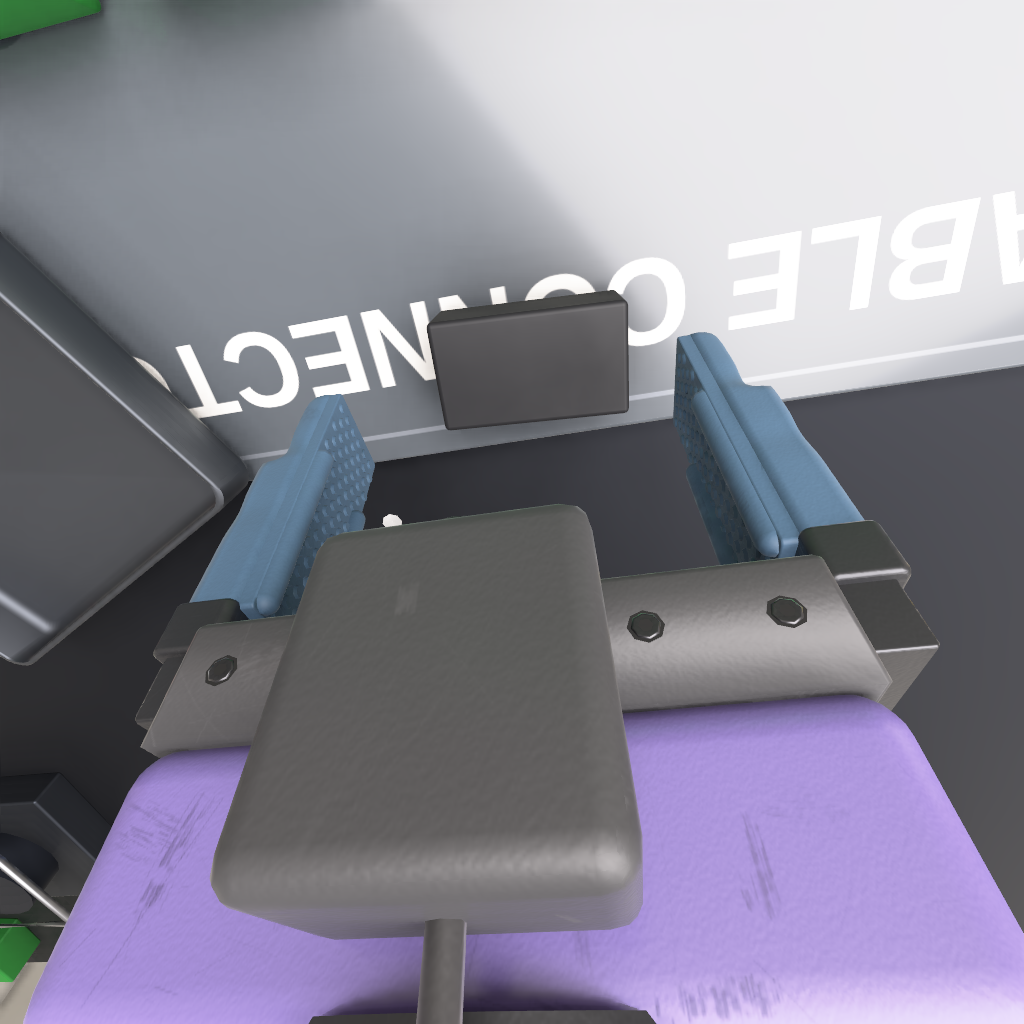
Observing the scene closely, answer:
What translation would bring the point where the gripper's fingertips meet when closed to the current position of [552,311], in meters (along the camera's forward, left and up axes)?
(0.021, -0.014, 0.037)

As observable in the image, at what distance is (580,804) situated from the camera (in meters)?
0.04

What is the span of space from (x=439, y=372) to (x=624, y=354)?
6.6cm

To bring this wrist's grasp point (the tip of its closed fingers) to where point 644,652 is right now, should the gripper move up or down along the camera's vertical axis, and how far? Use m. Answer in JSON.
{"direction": "down", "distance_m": 0.049}

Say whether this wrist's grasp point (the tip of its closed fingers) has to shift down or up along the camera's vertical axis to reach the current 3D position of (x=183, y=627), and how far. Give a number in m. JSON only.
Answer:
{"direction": "down", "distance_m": 0.052}

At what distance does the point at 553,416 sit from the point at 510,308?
0.04 m

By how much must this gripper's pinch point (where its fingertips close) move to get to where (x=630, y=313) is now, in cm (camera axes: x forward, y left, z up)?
(4.9, -4.7, 4.6)

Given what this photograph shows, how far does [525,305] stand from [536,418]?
0.134 feet

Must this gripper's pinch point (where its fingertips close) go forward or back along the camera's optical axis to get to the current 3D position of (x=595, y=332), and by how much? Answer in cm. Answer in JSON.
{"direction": "forward", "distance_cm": 2.4}

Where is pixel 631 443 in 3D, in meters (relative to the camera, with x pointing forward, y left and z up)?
(0.245, -0.056, 0.032)

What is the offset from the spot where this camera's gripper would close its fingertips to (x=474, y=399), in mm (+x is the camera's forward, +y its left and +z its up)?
(37, 14, 10)

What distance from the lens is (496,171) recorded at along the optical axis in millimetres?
182

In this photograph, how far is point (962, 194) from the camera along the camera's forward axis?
18.0 centimetres

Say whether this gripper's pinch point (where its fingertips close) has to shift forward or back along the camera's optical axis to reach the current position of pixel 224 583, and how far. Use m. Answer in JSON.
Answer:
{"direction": "back", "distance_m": 0.053}

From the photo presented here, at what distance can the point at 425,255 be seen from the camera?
196 millimetres

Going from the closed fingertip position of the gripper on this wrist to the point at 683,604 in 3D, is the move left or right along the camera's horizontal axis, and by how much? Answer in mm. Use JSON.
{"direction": "right", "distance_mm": 23}

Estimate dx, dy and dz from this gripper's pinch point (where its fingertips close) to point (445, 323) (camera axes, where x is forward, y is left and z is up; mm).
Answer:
(25, 23, 34)

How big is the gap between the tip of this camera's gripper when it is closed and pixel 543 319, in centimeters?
4.3

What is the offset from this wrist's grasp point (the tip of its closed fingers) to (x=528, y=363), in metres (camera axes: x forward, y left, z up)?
(0.030, -0.006, 0.021)

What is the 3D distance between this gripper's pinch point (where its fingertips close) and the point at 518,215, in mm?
83
